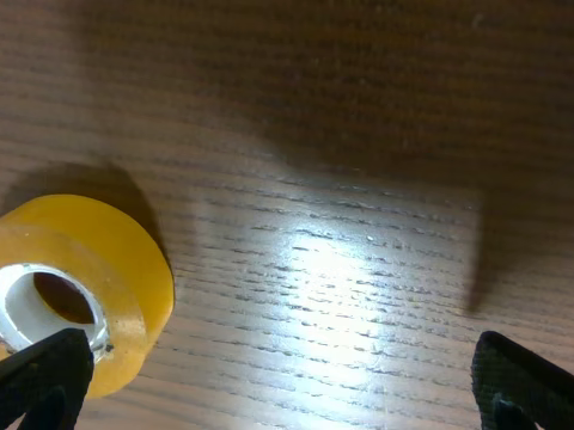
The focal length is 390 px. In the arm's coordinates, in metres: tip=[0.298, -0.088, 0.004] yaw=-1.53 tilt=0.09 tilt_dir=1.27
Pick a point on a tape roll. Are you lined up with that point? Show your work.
Tape roll: pixel (61, 268)
Going straight down, the gripper lands at: (277, 310)
Error right in the image ≈ -0.048 m
Error up in the image ≈ 0.021 m
Image right, in the arm's axes = (cos(yaw), sin(yaw)) = (cos(-1.53), sin(-1.53)) = (0.041, -0.999)
Image up, in the arm's axes = (-sin(yaw), cos(yaw)) = (0.999, 0.041)
Move = error right · image right + error up · image up = -0.048 · (0.041, -0.999) + 0.021 · (0.999, 0.041) = (0.019, 0.049) m
Goal = tip + move = (0.298, -0.088) + (0.019, 0.049) = (0.317, -0.039) m
Length of the move = √(0.019² + 0.049²) = 0.053 m
Lined up (within 0.02 m)? 0.053 ≥ 0.02, so no
